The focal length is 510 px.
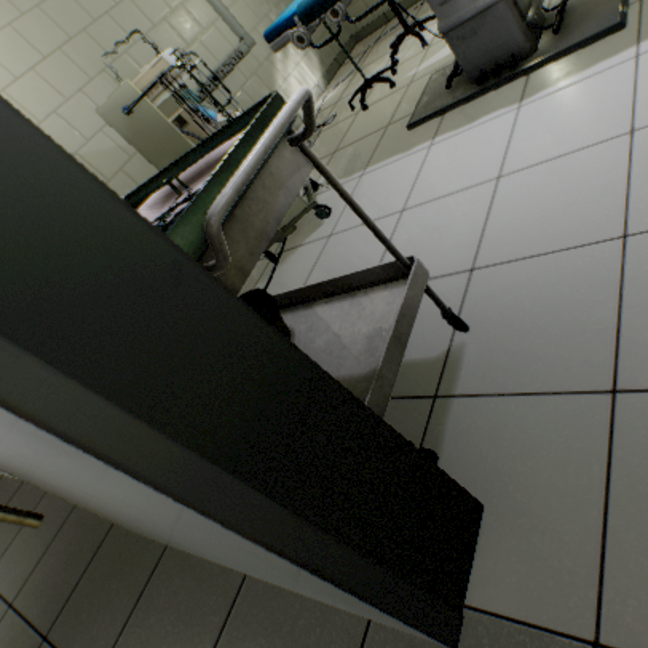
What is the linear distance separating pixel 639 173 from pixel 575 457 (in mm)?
935

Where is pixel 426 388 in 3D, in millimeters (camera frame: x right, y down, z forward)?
(317, 190, 1547)

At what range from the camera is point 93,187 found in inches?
26.8

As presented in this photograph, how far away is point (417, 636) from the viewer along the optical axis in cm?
111

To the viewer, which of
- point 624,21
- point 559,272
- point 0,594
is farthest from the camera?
point 0,594

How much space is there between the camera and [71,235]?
0.66 meters

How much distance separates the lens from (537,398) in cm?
126

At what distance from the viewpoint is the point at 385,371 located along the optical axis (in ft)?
4.12

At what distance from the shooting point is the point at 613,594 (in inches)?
36.4

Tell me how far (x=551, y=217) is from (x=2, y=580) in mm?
3024

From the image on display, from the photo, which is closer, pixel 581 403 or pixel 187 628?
pixel 581 403

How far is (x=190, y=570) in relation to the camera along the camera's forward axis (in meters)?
1.79

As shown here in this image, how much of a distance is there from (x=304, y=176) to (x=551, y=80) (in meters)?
1.62

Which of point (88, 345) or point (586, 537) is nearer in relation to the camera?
point (88, 345)

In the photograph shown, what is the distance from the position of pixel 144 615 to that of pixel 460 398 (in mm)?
1276

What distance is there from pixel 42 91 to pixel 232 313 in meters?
3.28

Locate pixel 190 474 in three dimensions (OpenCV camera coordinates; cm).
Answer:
(-17, 20, 72)

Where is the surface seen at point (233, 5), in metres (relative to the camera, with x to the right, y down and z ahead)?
(-0.78, -2.81, 4.34)

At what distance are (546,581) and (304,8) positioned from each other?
2.55 metres

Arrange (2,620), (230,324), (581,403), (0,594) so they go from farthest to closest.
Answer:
(0,594)
(2,620)
(581,403)
(230,324)

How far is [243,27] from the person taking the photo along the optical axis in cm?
433

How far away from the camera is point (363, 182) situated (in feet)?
9.37

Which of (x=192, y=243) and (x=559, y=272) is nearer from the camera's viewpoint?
(x=192, y=243)
